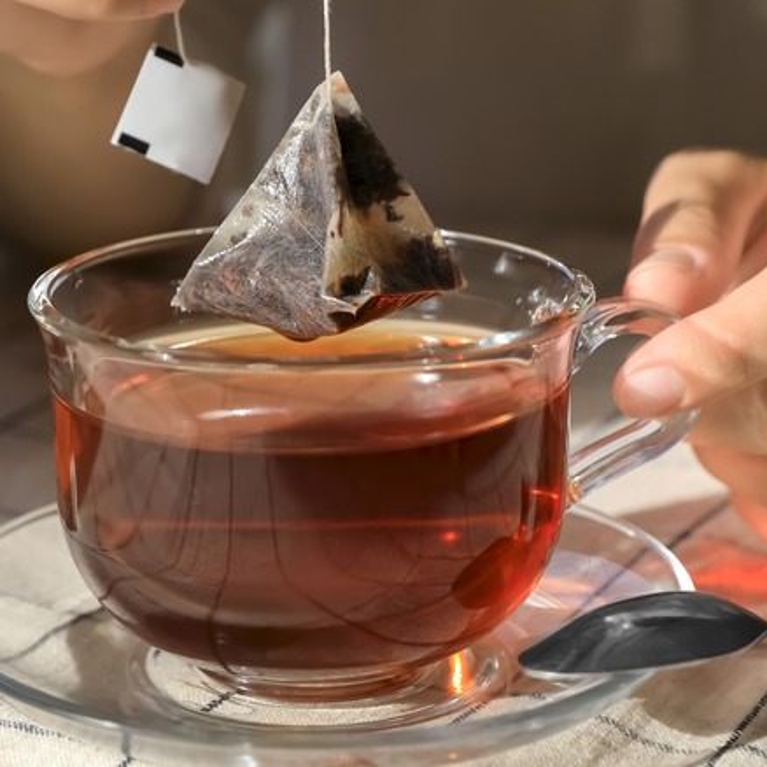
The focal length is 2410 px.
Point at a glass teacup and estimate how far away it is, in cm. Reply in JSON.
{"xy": [324, 461], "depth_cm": 39.7}
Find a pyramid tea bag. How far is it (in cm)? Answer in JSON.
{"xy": [323, 233], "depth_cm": 41.5}
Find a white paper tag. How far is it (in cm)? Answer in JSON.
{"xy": [179, 114], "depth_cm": 44.8}
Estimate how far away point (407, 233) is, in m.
0.423
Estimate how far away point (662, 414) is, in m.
0.444
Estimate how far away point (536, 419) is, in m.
0.417
